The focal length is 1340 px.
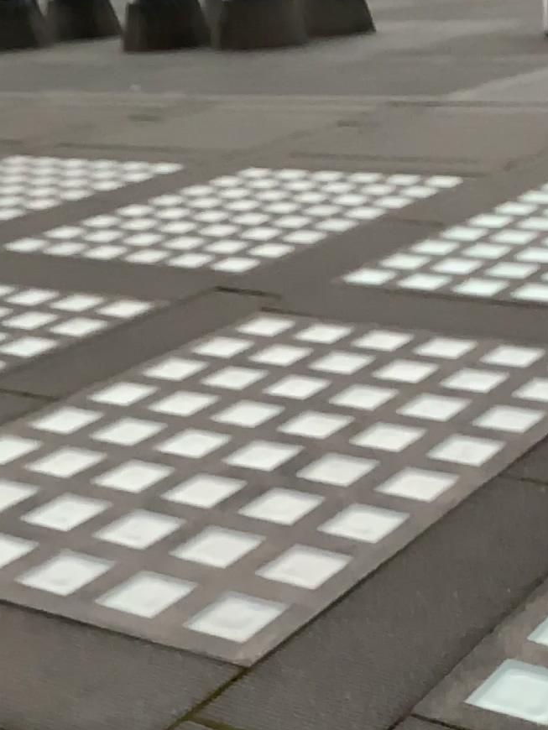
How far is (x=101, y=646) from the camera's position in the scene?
2997 mm

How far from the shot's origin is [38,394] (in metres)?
4.73

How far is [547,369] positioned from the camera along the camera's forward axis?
4.45 metres

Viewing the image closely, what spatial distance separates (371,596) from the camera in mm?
3082

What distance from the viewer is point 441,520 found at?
11.3 ft

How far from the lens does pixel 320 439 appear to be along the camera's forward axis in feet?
13.4

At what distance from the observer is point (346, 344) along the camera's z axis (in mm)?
4932
